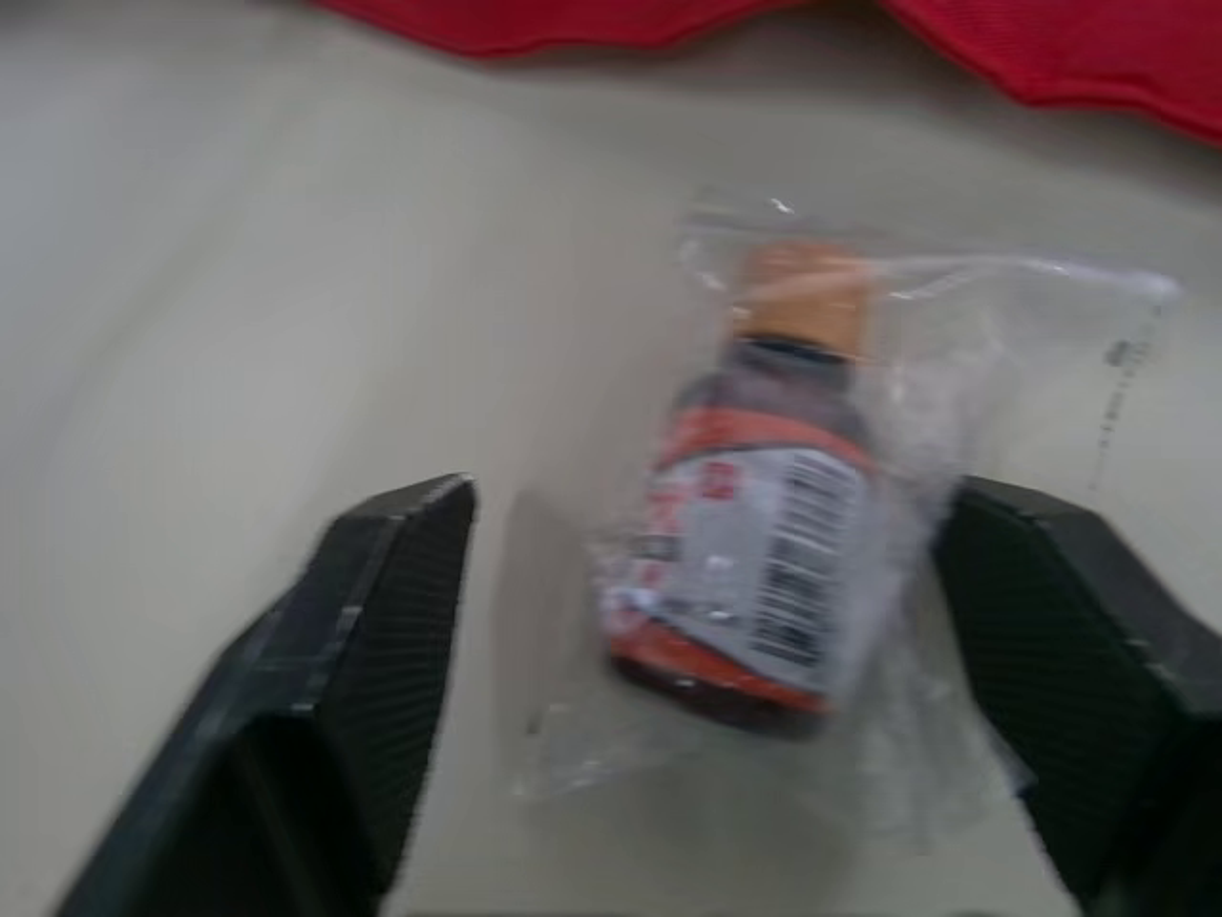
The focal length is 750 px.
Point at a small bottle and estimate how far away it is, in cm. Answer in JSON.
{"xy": [722, 612], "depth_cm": 8.0}
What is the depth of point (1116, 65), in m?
0.113
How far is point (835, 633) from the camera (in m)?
0.081
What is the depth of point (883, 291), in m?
0.108
